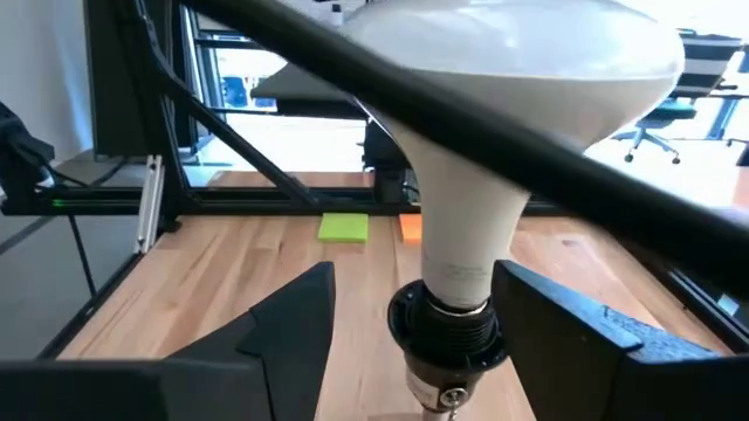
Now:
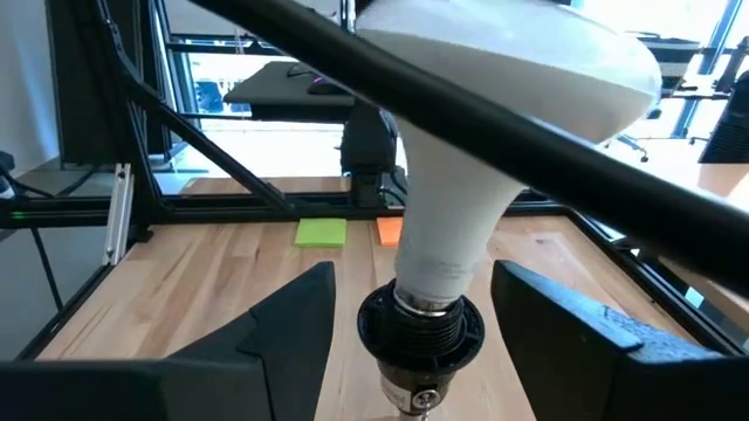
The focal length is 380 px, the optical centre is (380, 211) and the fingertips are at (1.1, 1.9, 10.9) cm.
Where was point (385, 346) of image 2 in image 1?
[415, 342]
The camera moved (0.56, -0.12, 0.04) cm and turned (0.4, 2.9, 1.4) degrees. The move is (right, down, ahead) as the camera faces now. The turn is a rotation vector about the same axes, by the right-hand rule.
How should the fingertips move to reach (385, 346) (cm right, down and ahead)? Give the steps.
Match in image 1: (415, 342)
Lens distortion: small
With the camera's turn undone = (415, 342) rotated by (-0.4, -2.9, -1.4) degrees = (399, 344)
Parallax in x = 399 - 385 = 14 px
Pixels from centre = 399 - 380 = 19 px
Depth = (focal length * move right - pixels from centre * move ahead) / parallax = (380 * 0.56 - 19 * 0.04) / 14 = (212.8 - 0.76) / 14 = 212.04 / 14 = 15.1 cm
Right of the camera = (x - centre x) * depth / focal length = (385 - 380) * 15.1 / 380 = 0.2 cm
Down from the camera = (y - centre y) * depth / focal length = (346 - 211) * 15.1 / 380 = 5.4 cm
From the fingertips = (right, down, depth) - fingertips = (0.2, 5.4, 15.1) - (1.1, 1.9, 10.9) = (-0.9, 3.5, 4.2) cm
Between the fingers? no
